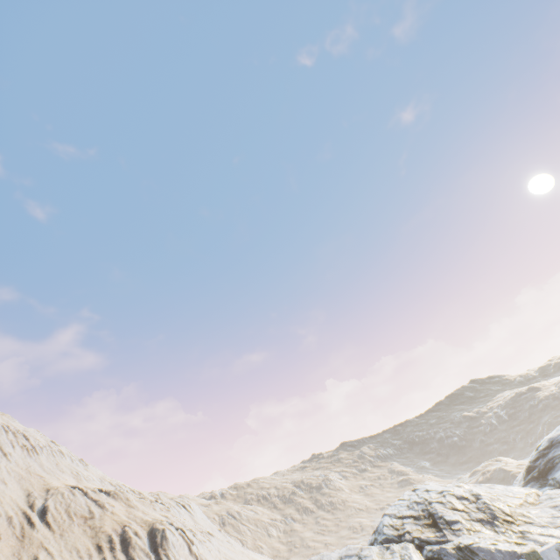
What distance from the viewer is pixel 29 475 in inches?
1735

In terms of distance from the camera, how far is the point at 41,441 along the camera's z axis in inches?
2256

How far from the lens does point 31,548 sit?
29.8 metres

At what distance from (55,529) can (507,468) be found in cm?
9298

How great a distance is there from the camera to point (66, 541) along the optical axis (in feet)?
105

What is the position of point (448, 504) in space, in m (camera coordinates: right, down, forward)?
(13.84, 18.44, 23.00)

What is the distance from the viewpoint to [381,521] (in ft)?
78.7

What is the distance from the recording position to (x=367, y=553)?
18125 millimetres

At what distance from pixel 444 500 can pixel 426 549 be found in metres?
6.41

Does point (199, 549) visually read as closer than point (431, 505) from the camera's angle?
No

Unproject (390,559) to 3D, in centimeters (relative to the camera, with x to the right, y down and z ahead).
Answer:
(681, 1719, 1722)

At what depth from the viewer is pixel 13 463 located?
45.5m

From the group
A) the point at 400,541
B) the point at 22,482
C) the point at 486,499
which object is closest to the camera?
the point at 400,541

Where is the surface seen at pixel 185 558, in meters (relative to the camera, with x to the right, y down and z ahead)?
(-10.83, 32.10, 32.25)

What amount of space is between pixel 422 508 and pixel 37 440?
70.7 m

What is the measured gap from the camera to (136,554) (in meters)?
31.1

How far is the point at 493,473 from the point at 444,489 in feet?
224

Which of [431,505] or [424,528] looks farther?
[431,505]

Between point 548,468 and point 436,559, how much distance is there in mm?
21987

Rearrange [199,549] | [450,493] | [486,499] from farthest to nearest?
1. [199,549]
2. [450,493]
3. [486,499]

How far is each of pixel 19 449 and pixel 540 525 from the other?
7233cm

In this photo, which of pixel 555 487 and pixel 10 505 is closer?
pixel 555 487

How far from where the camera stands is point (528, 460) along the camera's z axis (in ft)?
106
